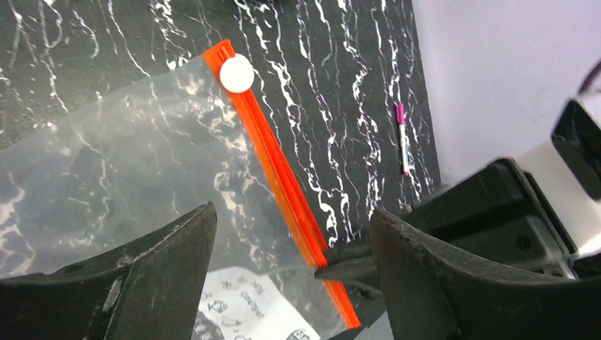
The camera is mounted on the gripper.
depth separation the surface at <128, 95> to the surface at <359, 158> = 0.230 meters.
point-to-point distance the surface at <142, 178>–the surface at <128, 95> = 0.081 meters.
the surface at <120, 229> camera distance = 0.291 meters.
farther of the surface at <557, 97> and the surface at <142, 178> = The surface at <557, 97>.
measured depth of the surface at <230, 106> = 0.365 meters.
